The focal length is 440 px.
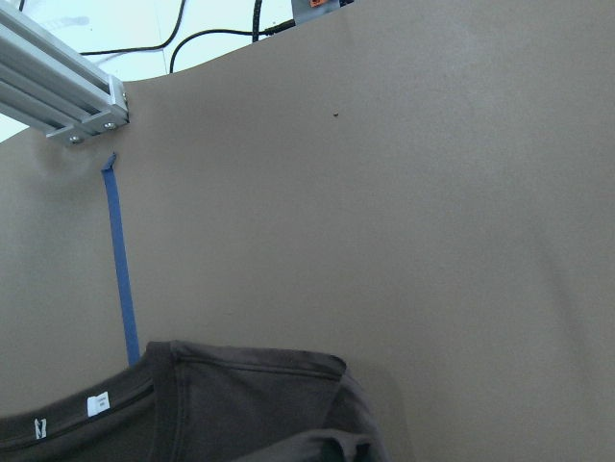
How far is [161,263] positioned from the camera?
33.2 centimetres

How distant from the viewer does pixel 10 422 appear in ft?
1.11

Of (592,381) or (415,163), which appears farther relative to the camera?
(415,163)

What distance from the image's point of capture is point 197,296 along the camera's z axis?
320mm

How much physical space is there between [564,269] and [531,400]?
0.258 ft

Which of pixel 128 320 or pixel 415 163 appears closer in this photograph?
pixel 415 163

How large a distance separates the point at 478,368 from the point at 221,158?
0.740 ft

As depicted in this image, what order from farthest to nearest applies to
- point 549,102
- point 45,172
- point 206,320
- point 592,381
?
1. point 45,172
2. point 206,320
3. point 549,102
4. point 592,381

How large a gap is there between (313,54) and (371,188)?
0.11 metres

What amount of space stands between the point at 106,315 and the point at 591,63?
377 mm

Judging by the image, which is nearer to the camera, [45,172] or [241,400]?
[241,400]

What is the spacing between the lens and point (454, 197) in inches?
11.25

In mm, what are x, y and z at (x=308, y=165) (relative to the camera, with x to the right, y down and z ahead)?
(0, -46, 315)

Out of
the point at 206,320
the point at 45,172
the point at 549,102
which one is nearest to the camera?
the point at 549,102

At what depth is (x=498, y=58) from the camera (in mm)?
294

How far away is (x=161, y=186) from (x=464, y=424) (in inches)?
10.46

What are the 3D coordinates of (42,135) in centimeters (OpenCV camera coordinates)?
(-22.8, -8.1, 38.0)

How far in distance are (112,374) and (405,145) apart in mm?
266

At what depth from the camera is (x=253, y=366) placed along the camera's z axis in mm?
299

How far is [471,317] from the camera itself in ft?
0.89

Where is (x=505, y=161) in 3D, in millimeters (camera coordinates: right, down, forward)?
(125, -43, 281)

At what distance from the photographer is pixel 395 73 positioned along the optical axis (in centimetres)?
31.0

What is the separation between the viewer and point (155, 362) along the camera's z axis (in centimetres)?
31.8
